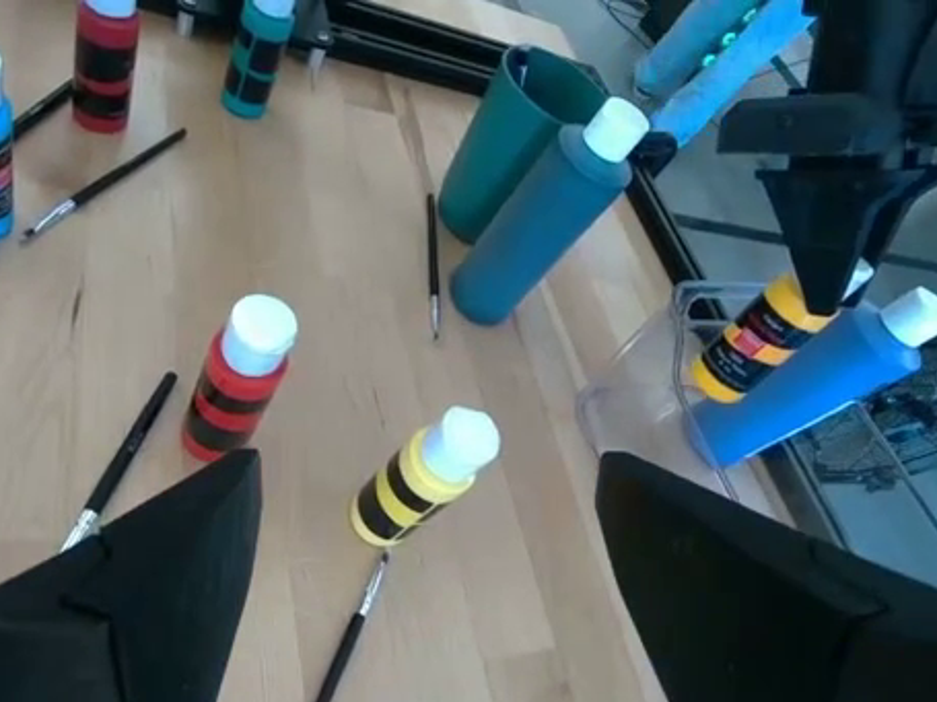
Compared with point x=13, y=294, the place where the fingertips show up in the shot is lower.
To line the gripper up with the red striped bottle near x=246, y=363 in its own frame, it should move 0.06 m left and 0.04 m down.
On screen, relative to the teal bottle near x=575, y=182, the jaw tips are lower.
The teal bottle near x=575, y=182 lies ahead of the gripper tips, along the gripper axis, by 0.28 m.
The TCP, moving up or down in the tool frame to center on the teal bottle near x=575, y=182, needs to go 0.02 m up.
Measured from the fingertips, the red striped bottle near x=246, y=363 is 0.17 m away.
